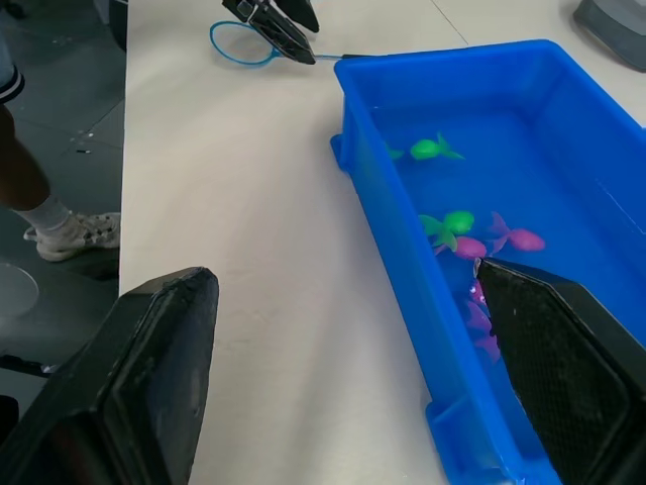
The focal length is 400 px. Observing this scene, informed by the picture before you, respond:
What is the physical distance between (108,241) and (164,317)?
3.524 ft

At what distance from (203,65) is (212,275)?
0.381 m

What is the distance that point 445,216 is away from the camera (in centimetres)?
30.3

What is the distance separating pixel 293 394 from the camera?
254mm

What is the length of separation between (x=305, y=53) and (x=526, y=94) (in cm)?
21.3

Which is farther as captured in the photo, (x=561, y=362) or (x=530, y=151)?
(x=530, y=151)

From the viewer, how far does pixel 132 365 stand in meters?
0.056

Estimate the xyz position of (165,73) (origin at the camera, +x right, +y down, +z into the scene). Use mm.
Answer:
(-161, -170, 400)

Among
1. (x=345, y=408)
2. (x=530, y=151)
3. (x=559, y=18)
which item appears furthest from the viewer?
(x=559, y=18)

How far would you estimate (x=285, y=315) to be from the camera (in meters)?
0.282

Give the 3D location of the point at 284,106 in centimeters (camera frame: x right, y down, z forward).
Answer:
(-3.7, -13.0, 38.4)

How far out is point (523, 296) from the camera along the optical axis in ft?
0.255

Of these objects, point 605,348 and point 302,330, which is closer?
point 605,348

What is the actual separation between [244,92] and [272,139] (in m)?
0.070

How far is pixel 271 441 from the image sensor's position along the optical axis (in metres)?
0.239

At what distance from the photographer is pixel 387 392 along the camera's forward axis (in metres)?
0.254

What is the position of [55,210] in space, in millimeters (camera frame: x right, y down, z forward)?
(-622, -68, 908)

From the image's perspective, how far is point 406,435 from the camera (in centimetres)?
24.1

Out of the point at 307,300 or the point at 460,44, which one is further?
the point at 460,44

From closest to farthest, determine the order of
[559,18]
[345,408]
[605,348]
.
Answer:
[605,348] < [345,408] < [559,18]

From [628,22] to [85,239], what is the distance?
111.3 cm

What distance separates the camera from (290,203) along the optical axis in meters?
0.327

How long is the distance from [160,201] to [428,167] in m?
0.225
